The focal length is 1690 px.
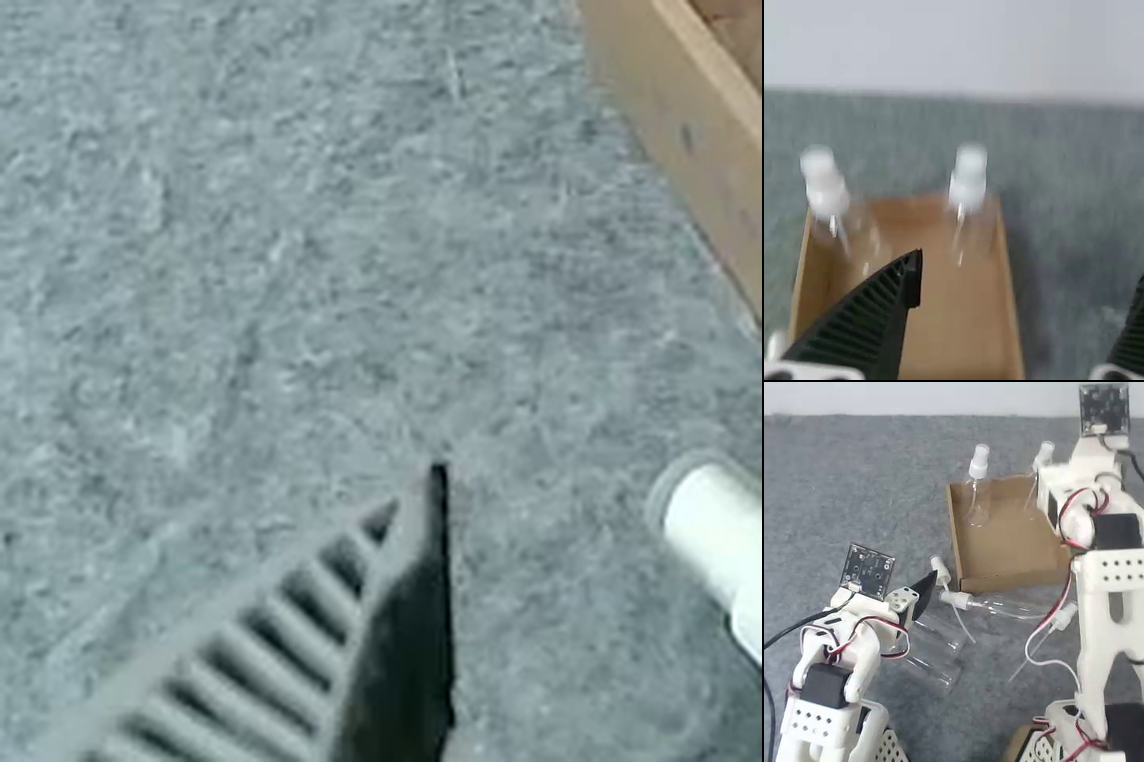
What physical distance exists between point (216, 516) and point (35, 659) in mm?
38

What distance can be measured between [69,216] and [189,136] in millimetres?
30

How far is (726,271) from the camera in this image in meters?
0.316

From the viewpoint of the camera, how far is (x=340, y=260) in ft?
1.122

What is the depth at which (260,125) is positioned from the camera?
36.5 cm

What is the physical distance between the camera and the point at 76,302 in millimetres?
353

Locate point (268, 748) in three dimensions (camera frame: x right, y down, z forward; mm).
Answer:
(-6, 21, 99)

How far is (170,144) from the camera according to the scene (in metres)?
0.368

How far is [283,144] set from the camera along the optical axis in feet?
1.185

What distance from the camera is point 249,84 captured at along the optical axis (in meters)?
0.373

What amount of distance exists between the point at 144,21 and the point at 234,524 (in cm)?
13.5

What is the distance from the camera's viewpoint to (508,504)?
0.976 ft

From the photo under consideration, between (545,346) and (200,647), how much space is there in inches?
8.42

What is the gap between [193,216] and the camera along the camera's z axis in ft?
1.170

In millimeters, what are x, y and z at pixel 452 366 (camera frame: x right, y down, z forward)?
(13, -3, 320)

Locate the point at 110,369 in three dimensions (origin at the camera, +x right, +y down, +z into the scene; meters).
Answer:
(-0.052, -0.003, 0.342)
